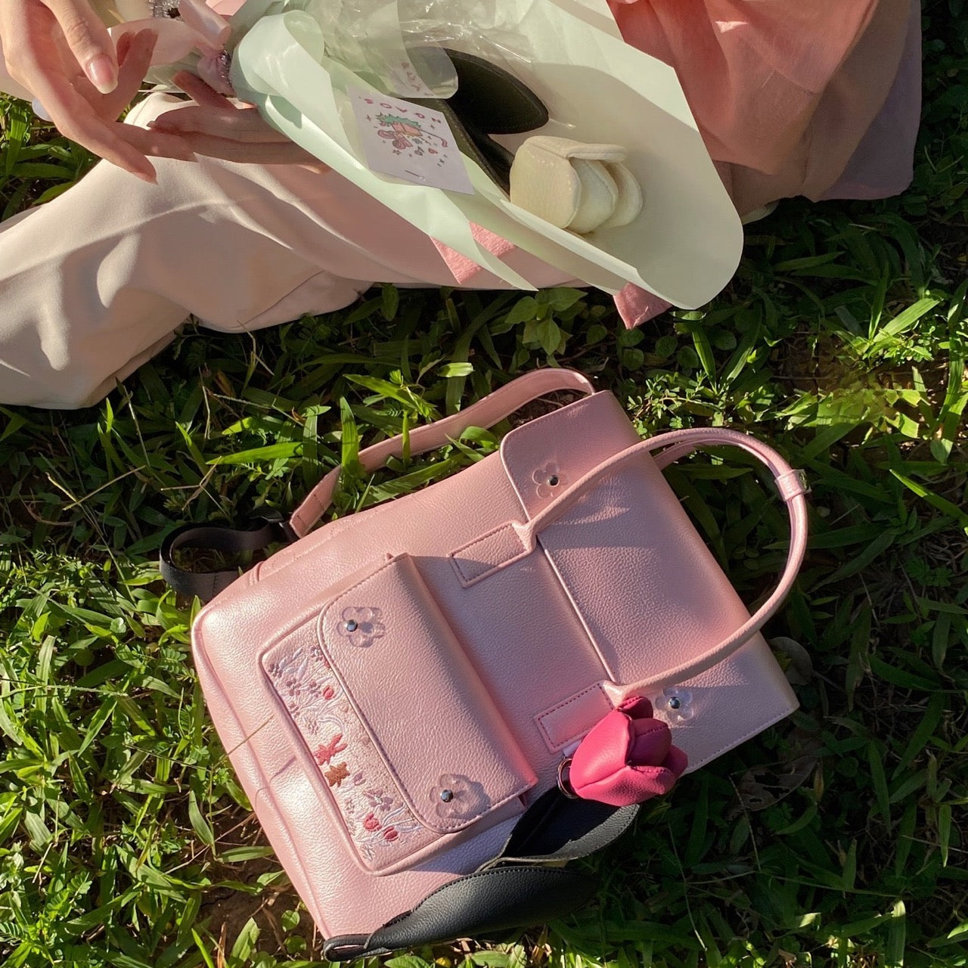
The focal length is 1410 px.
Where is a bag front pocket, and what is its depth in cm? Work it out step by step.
Position in the image: (396, 720)
Edges: (338, 595), (448, 833)
Size in the image = sqrt((448 - 338)^2 + (833 - 595)^2) = 262 px
Physical size ≈ 18.0 cm
Distance from the camera = focal length * physical size / size in the image = 1410 * 18.0 / 262 = 96.9 cm
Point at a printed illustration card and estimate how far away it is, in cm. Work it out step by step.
Position in the image: (408, 141)
Edges: (346, 92), (473, 190)
Size in the image = sqrt((473 - 346)^2 + (190 - 92)^2) = 160 px
Physical size ≈ 9.1 cm
Distance from the camera = focal length * physical size / size in the image = 1410 * 9.1 / 160 = 80.2 cm
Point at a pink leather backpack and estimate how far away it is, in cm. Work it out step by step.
Position in the image: (482, 670)
Edges: (265, 825), (777, 457)
Size in the image = sqrt((777 - 265)^2 + (825 - 457)^2) = 631 px
Physical size ≈ 44.1 cm
Distance from the camera = focal length * physical size / size in the image = 1410 * 44.1 / 631 = 98.5 cm
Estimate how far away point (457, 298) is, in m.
1.18
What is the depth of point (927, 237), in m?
1.14
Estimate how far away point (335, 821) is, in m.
0.98
